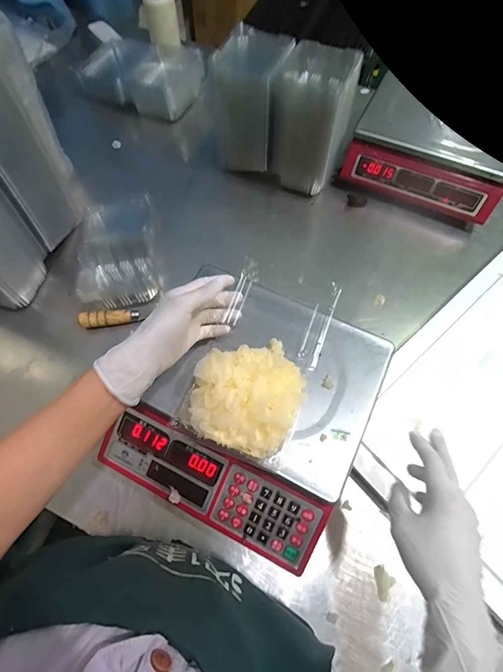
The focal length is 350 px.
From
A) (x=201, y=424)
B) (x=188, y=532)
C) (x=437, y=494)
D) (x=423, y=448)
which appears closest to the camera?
(x=437, y=494)

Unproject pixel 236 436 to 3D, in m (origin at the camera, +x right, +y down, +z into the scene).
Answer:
(-0.016, 0.108, 0.378)

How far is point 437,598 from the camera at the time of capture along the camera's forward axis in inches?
10.36

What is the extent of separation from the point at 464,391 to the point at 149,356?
1.518ft

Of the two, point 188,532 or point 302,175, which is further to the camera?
point 302,175

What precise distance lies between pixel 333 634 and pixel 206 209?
0.699m

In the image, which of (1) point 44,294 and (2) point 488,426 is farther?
(1) point 44,294

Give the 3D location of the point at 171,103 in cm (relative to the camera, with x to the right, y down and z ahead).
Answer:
(-17.8, -51.3, 77.5)

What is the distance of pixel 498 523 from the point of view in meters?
0.458

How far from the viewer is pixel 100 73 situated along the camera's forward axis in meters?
0.843

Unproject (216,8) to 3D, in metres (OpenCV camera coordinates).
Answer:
(-0.150, -1.397, 1.497)

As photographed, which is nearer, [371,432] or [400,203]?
[371,432]

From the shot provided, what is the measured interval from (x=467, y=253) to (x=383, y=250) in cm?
16.1

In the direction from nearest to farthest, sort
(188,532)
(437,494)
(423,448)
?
1. (437,494)
2. (423,448)
3. (188,532)

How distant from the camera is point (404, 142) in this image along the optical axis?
638 mm

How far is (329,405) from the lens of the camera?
1.417ft

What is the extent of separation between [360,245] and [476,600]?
0.556m

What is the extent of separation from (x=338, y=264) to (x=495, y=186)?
0.993 feet

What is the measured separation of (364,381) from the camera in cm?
44.5

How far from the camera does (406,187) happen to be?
2.253ft

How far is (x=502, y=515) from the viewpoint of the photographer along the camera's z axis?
46.2 centimetres

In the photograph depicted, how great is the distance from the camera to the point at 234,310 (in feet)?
1.457

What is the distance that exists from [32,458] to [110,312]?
29.7 centimetres
